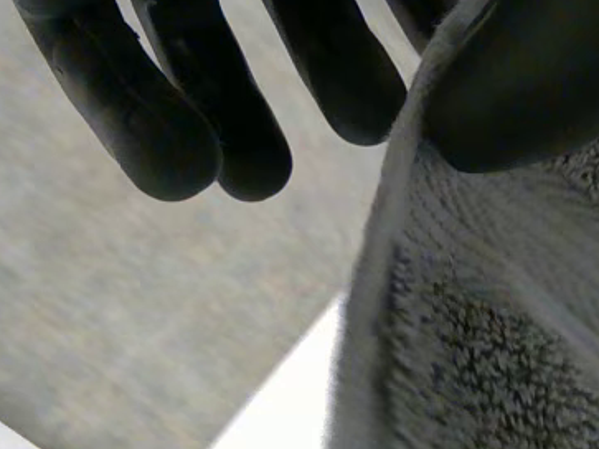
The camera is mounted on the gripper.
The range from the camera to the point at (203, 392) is 72 cm.
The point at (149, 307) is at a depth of 70 cm.
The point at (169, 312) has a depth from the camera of 70 cm.
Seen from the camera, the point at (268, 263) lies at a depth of 72 cm.
